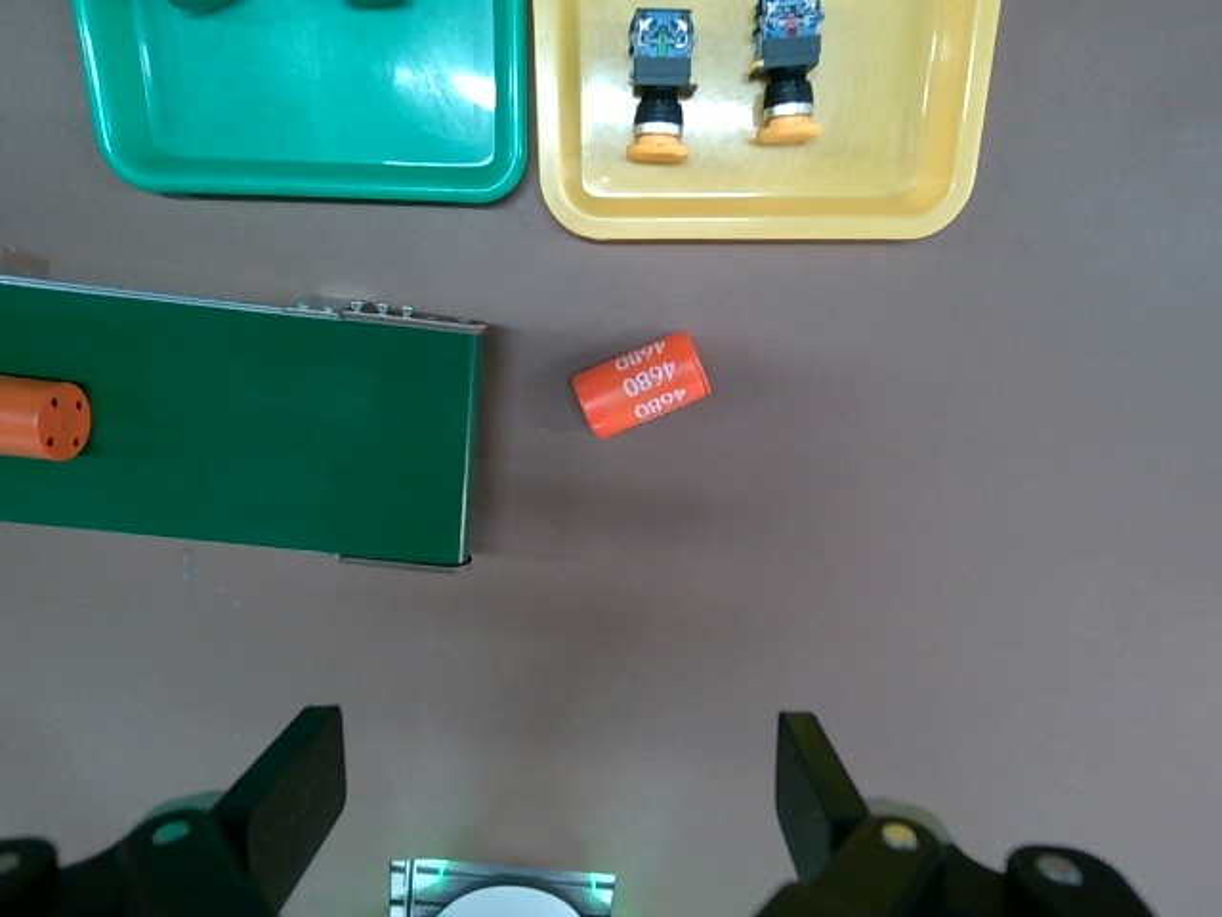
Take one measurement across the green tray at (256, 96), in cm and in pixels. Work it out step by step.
Actual size ≈ 25.1 cm
Opposite edges: (92, 102), (526, 102)
Size in the image = 526 − 92 = 434 px
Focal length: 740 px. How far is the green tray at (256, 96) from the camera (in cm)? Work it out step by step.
Depth = focal length × actual size ÷ size in the image = 740 × 25.1 ÷ 434 = 42.8 cm
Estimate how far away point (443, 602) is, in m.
0.558
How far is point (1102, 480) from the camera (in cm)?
53.8
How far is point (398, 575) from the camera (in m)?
0.550
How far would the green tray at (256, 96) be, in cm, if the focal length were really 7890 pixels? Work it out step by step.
Depth = focal length × actual size ÷ size in the image = 7890 × 25.1 ÷ 434 = 456.3 cm
